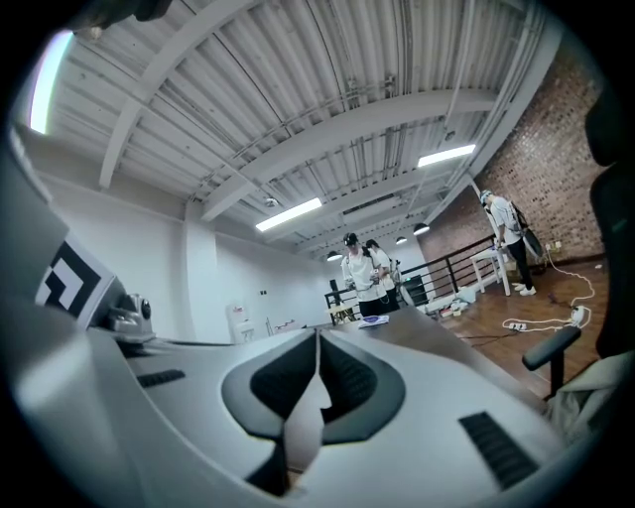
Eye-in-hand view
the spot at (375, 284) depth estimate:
1.5 metres
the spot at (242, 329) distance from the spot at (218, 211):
2.0 metres
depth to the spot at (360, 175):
2.8 metres
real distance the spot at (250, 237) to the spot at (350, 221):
2.8 metres
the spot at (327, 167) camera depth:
2.4 metres
